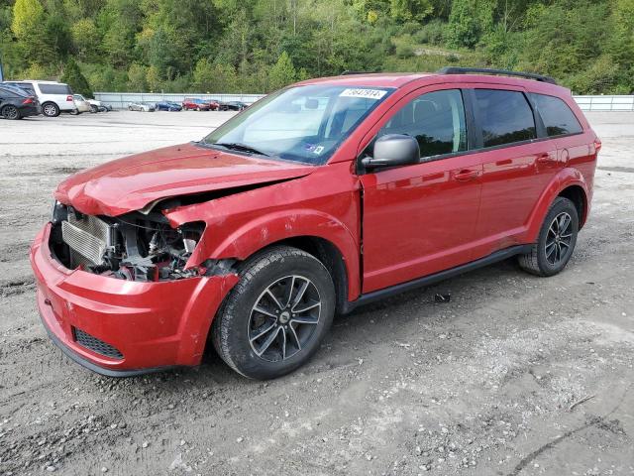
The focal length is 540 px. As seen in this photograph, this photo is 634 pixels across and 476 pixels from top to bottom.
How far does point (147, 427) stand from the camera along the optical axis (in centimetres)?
279

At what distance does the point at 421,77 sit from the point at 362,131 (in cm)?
76

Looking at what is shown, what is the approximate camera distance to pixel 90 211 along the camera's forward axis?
2963mm

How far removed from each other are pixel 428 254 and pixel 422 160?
686 mm

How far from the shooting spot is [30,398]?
302 centimetres

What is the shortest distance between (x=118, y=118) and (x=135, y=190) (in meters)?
31.6

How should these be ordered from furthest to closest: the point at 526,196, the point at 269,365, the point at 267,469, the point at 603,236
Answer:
the point at 603,236 > the point at 526,196 > the point at 269,365 > the point at 267,469

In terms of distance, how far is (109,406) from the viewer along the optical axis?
2.96m

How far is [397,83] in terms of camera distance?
12.3ft

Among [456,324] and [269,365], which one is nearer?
[269,365]

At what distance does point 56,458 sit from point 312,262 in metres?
1.64

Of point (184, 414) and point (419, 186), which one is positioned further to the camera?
point (419, 186)

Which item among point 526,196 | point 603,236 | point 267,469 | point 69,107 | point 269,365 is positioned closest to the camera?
point 267,469

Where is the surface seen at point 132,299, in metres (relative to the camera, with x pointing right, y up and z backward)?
(-0.91, -0.31, -2.66)

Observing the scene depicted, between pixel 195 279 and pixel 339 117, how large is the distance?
1587mm

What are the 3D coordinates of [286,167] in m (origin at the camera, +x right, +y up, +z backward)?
(-0.18, 0.43, -3.26)

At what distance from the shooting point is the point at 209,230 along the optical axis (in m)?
2.76

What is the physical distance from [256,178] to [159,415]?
4.54ft

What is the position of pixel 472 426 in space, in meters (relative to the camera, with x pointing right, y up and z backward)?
(0.82, -0.99, -2.84)

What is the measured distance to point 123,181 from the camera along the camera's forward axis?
302 centimetres

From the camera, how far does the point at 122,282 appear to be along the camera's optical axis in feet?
8.87

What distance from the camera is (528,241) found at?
4766mm

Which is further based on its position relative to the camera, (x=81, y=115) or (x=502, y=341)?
(x=81, y=115)
